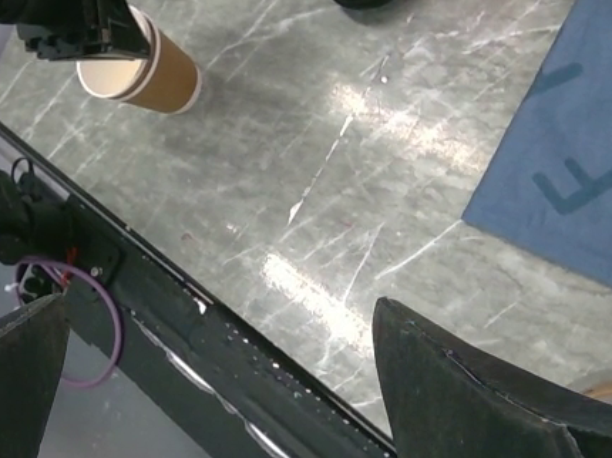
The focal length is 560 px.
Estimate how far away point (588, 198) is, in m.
0.400
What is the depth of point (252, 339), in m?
0.537
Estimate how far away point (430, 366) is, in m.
0.103
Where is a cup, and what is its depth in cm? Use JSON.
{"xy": [161, 81], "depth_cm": 52.7}
